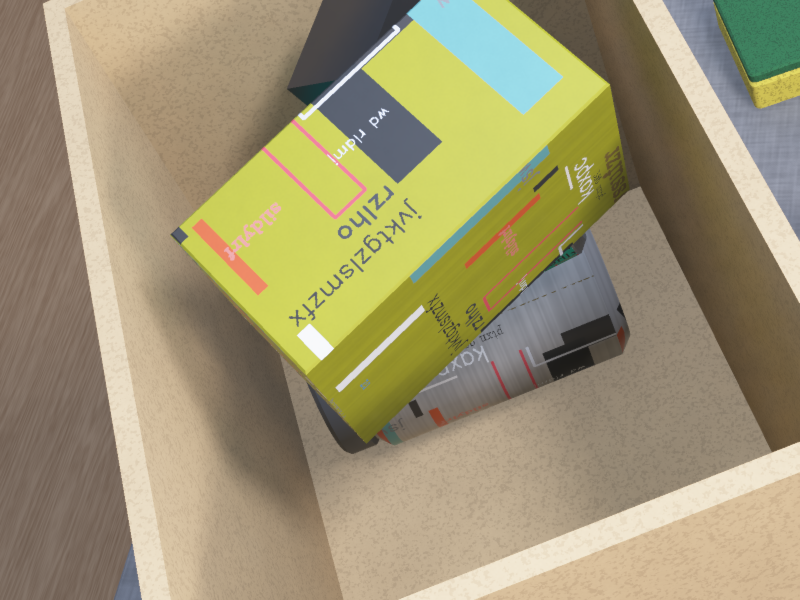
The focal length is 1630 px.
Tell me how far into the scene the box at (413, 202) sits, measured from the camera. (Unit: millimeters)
483 millimeters.
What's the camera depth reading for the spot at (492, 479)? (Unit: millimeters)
685 millimeters.
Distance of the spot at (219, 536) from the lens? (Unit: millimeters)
514 millimeters.
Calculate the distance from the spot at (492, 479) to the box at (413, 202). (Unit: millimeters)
229 millimeters.
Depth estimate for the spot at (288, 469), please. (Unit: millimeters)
669 millimeters.
